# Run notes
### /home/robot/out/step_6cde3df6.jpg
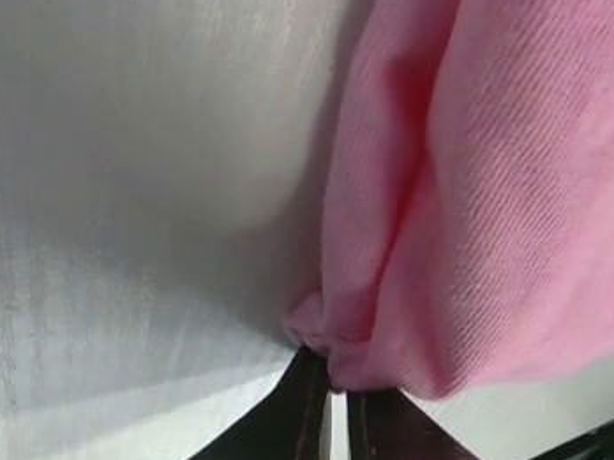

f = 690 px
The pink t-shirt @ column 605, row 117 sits 9.2 centimetres from the camera.
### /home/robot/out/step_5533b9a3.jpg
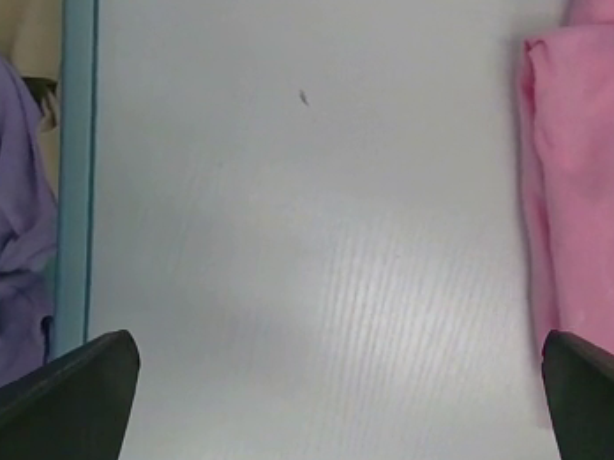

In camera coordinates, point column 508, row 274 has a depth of 34.0 centimetres.
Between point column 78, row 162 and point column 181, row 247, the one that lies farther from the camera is point column 181, row 247.
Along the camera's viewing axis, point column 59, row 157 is 24.6 centimetres out.
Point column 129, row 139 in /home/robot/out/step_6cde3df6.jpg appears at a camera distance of 8.5 centimetres.
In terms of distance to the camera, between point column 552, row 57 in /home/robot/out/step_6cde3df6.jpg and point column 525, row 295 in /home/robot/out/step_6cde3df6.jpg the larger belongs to point column 525, row 295 in /home/robot/out/step_6cde3df6.jpg.
